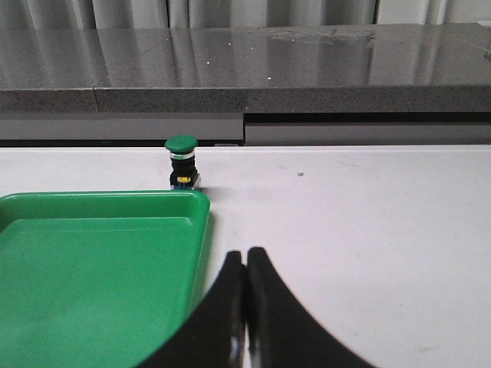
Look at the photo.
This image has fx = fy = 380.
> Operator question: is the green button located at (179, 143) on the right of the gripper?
no
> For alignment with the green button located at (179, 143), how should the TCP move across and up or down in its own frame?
In the end effector's frame, pointing the fingers straight at the green button located at (179, 143) calls for a shift of 0.079 m to the left and 0.048 m down.
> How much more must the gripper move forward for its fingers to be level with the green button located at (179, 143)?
To be level with the green button located at (179, 143), the gripper must still advance 0.324 m.
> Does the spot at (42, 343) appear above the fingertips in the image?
No.
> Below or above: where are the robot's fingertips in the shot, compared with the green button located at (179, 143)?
In the shot, the robot's fingertips are below the green button located at (179, 143).
